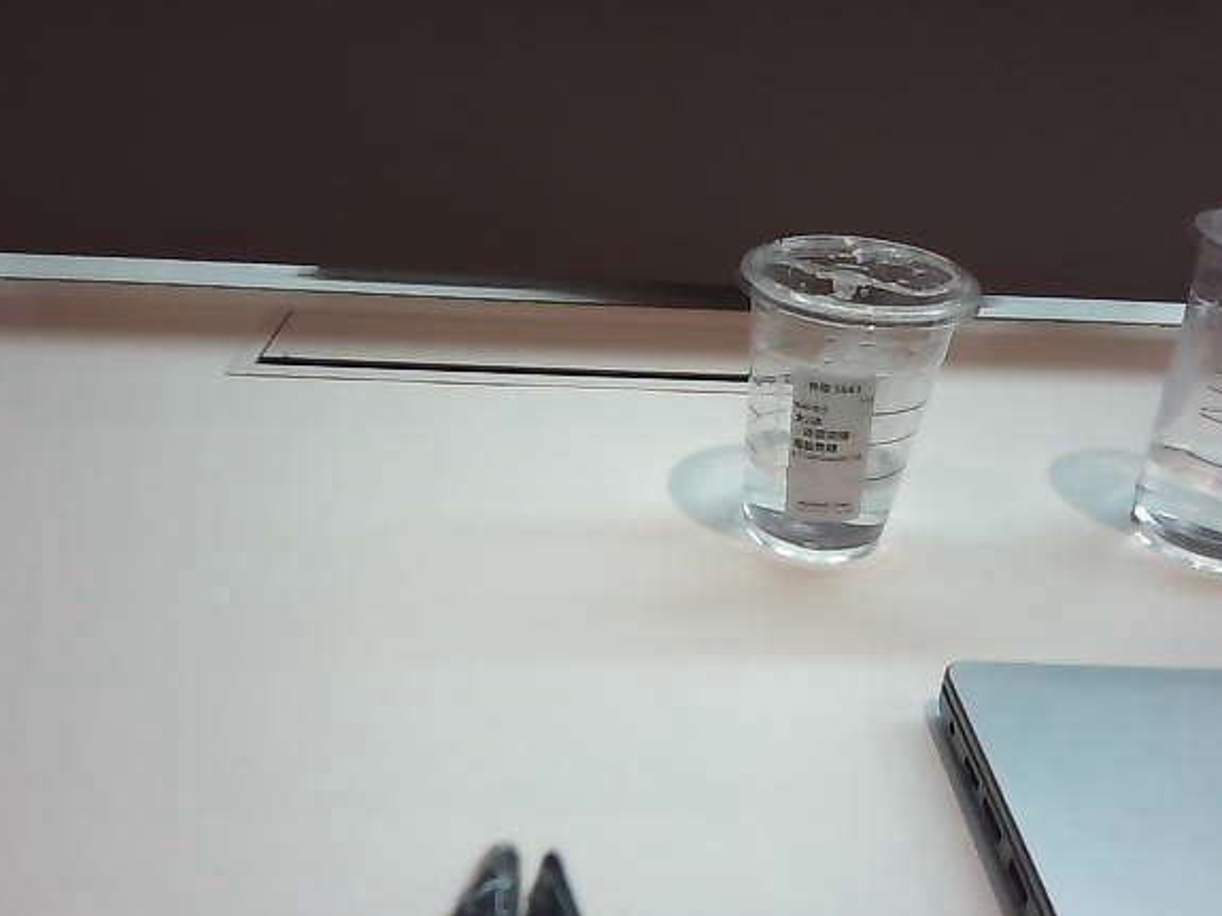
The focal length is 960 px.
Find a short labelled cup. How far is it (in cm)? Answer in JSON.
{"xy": [853, 398], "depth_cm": 39.3}
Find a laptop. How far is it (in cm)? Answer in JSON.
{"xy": [1146, 808], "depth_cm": 28.8}
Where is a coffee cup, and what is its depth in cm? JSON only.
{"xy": [1220, 383], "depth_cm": 41.8}
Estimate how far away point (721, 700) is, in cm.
35.0
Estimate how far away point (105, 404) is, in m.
0.53
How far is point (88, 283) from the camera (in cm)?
69.4
